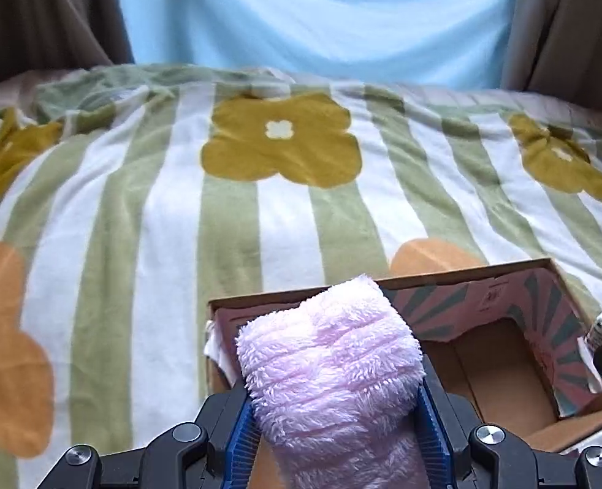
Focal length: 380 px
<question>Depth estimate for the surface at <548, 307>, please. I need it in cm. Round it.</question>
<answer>About 31 centimeters</answer>
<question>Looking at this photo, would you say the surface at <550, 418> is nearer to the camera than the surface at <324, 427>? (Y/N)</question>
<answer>N</answer>
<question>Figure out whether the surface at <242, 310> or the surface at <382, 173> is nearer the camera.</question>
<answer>The surface at <242, 310></answer>
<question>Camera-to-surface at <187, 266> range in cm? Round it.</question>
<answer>About 41 centimeters</answer>
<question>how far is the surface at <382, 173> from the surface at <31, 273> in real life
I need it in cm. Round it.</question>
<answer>About 51 centimeters</answer>
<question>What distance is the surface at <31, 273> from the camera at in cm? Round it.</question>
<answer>About 36 centimeters</answer>
